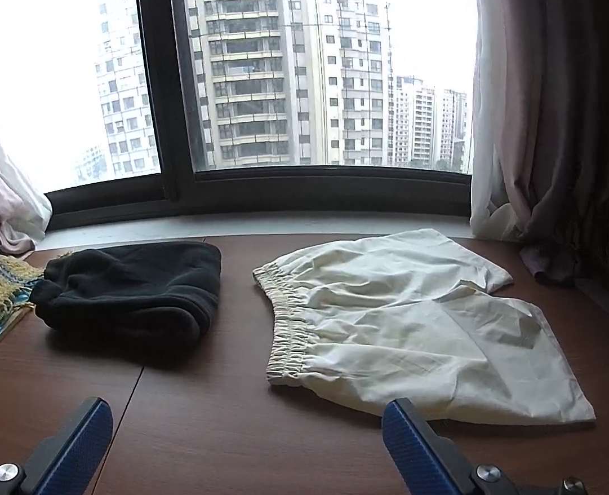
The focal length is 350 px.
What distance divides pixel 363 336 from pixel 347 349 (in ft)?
0.213

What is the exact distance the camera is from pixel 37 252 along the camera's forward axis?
0.671 meters

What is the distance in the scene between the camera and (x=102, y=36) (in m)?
0.648

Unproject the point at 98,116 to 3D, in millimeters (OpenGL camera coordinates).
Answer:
(-509, 363, -749)

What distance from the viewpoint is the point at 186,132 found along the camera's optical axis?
743 millimetres

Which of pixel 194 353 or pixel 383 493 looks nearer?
pixel 383 493

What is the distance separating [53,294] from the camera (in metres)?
0.396

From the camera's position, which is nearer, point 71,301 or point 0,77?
point 71,301

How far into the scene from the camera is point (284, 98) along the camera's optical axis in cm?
77.1

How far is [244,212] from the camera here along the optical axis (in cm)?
84.2

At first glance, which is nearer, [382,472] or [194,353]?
[382,472]

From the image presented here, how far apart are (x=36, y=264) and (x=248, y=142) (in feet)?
1.896

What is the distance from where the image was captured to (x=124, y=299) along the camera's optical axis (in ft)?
1.271

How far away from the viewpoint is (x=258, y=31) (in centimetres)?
69.5

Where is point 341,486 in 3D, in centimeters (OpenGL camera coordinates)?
(4.0, -20.2, -25.1)

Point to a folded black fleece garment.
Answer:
[138, 288]

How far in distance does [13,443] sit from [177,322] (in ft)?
0.827

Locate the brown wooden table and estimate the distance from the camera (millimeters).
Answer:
(240, 486), 246 millimeters

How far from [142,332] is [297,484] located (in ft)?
0.818
